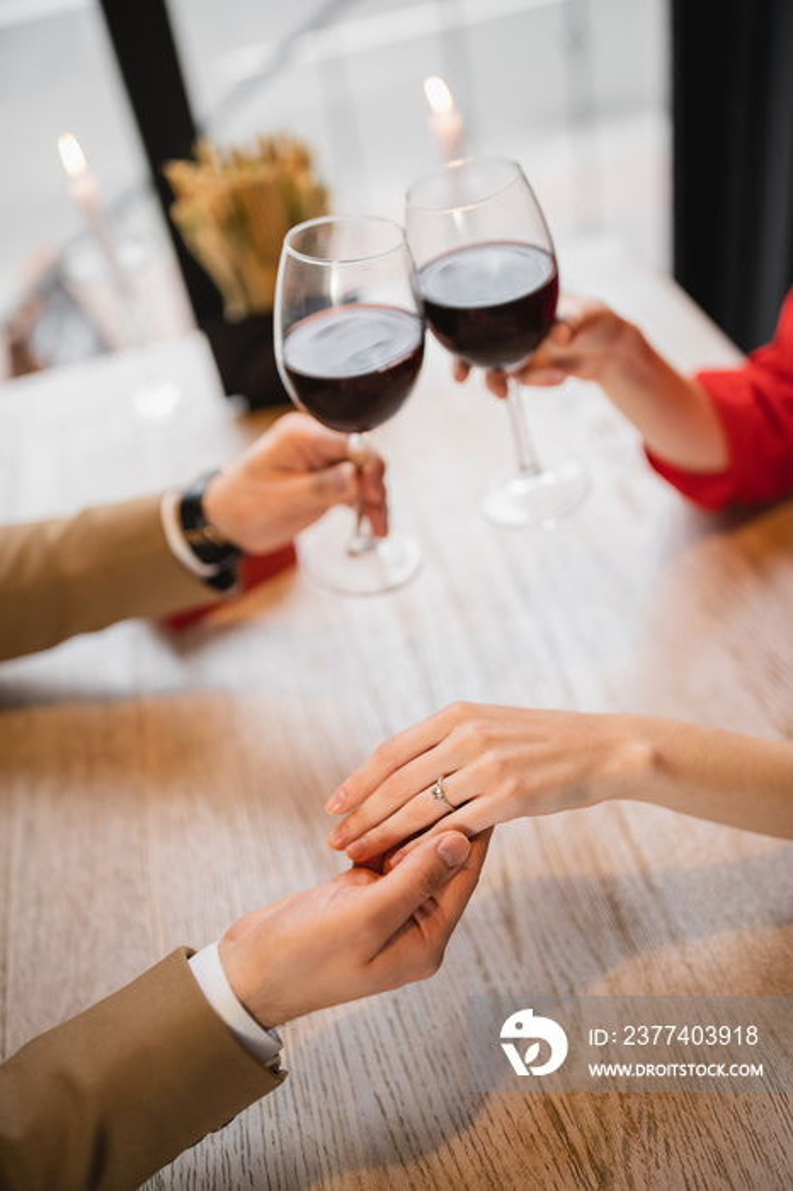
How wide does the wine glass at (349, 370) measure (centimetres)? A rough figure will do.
Maybe 7 centimetres.

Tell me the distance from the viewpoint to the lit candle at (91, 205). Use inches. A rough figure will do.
Depth: 45 inches.

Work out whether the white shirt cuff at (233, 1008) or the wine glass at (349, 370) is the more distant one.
The wine glass sits farther back.

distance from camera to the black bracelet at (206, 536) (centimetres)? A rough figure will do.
That's 91 centimetres.

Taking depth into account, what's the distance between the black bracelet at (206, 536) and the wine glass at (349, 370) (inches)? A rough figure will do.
About 7 inches apart.

